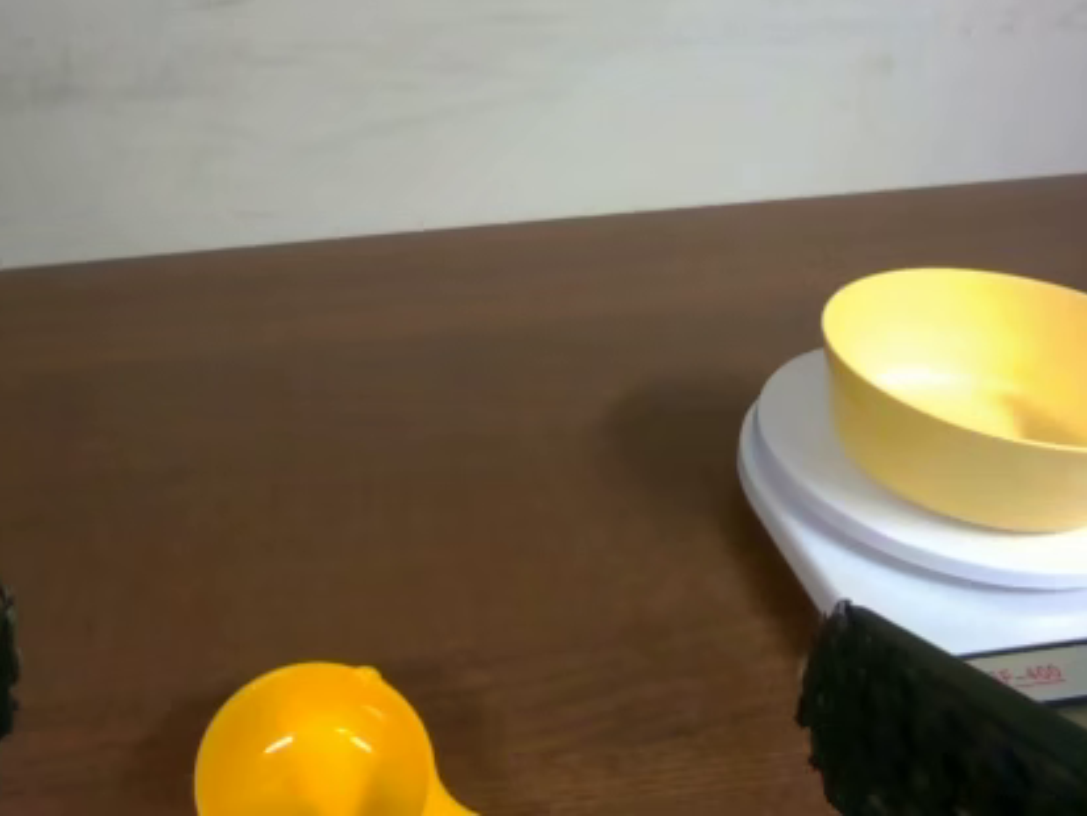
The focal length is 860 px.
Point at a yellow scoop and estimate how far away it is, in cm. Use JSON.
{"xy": [314, 740], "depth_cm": 25.1}
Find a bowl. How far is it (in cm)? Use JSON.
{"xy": [1022, 398], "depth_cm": 33.8}
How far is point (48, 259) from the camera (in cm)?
60.7
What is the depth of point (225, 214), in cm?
60.3
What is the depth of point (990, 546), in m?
0.28
